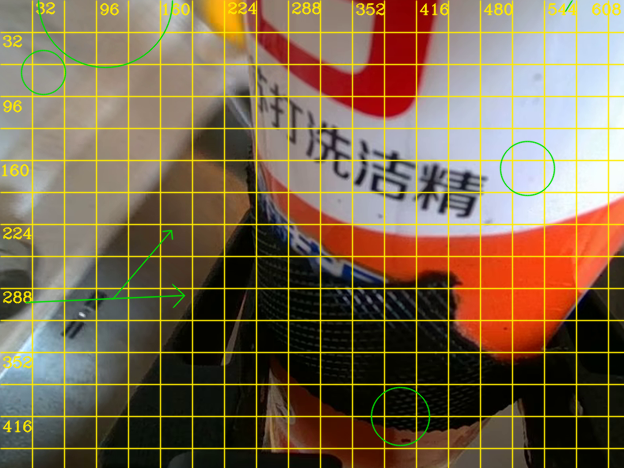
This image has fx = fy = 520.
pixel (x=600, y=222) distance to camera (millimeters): 61
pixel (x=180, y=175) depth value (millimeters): 487
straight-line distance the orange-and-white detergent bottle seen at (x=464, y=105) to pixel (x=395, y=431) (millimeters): 66
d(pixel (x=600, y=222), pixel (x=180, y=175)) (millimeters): 457
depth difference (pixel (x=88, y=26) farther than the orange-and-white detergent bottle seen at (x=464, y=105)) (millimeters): 415
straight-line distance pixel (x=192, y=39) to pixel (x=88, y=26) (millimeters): 105
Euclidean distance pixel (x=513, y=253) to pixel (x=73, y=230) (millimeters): 476
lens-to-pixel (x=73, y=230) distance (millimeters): 474
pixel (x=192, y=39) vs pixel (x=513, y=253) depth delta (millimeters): 473
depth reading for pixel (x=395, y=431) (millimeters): 94
